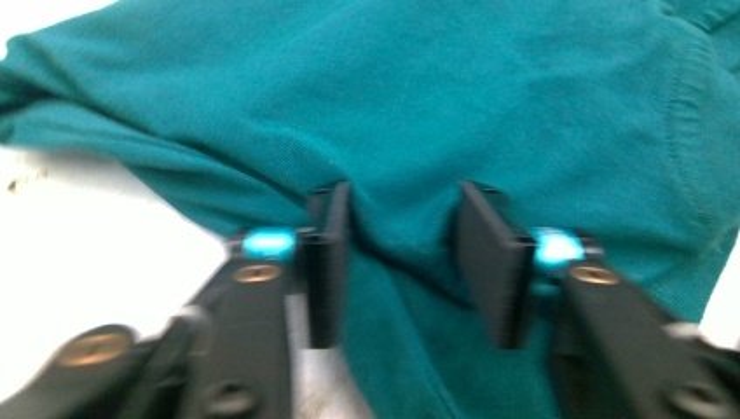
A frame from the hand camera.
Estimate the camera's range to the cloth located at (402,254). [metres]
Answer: 0.095
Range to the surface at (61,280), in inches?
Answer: 4.3
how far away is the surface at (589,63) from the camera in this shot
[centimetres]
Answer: 12.5
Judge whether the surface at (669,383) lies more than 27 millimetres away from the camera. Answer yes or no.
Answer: Yes.
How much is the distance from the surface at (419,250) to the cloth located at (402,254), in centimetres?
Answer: 0.4
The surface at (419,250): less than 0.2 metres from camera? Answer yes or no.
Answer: Yes.
